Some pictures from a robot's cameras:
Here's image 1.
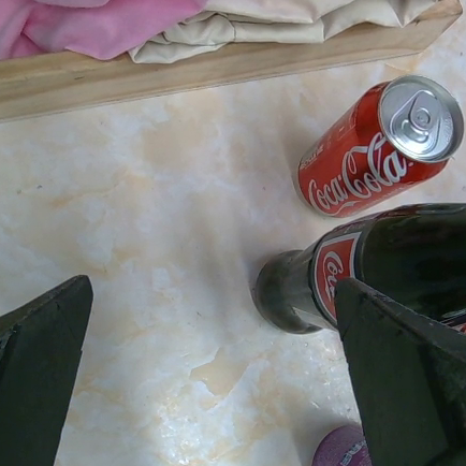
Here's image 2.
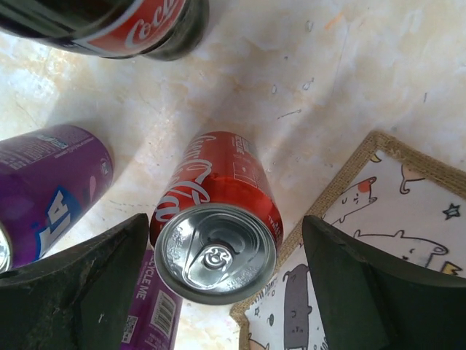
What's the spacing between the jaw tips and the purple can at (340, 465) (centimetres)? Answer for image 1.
~18.6 cm
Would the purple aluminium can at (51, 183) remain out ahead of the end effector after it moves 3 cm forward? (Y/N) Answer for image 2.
N
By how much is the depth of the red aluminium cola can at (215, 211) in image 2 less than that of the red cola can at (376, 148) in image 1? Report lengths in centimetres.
11.9 cm
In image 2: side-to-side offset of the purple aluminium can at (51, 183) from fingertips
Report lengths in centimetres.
9.2 cm to the left
